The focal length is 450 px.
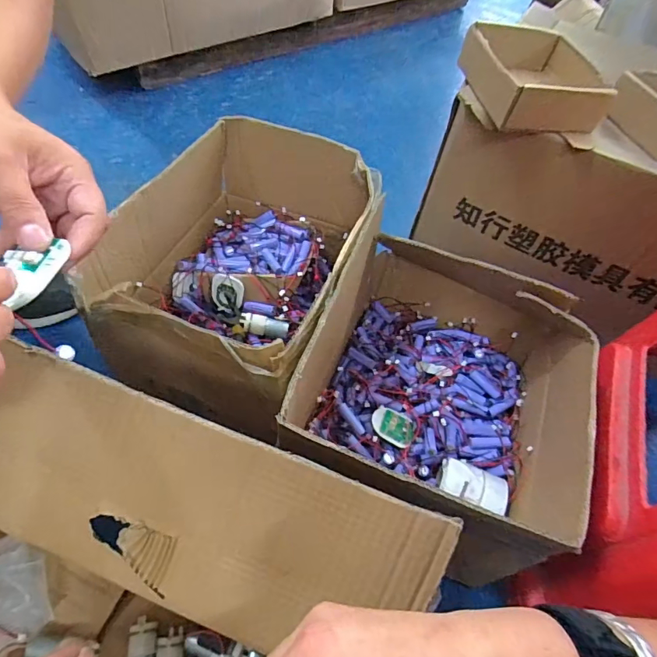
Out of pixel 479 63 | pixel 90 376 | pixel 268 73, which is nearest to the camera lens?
pixel 90 376

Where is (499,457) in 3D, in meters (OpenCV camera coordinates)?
(0.223, 0.168, 0.584)

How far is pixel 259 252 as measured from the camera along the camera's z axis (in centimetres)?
70.3

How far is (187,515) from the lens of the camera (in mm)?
338

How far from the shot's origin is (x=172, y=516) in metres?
0.338

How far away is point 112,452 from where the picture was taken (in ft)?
1.111

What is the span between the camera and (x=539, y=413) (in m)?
0.570

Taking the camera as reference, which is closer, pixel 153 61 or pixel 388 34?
pixel 153 61

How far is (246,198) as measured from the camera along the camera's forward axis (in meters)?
0.743

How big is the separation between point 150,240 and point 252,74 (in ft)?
2.855

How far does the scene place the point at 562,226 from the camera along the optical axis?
63.3 cm

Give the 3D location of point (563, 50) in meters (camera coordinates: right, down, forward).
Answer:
(0.320, -0.379, 0.608)

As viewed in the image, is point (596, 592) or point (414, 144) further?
point (414, 144)

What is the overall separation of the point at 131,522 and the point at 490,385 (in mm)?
497

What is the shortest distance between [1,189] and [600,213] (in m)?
0.653

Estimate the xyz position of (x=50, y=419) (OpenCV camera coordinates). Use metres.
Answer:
(-0.215, 0.071, 0.345)

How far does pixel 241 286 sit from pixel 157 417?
13.49 inches

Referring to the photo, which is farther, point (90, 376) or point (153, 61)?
point (153, 61)

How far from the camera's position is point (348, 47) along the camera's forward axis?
52.71 inches

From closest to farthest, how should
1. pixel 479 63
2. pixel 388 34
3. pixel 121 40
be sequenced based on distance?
pixel 479 63
pixel 121 40
pixel 388 34

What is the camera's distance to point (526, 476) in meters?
0.526

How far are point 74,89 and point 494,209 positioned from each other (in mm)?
1094

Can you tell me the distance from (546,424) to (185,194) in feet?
1.863
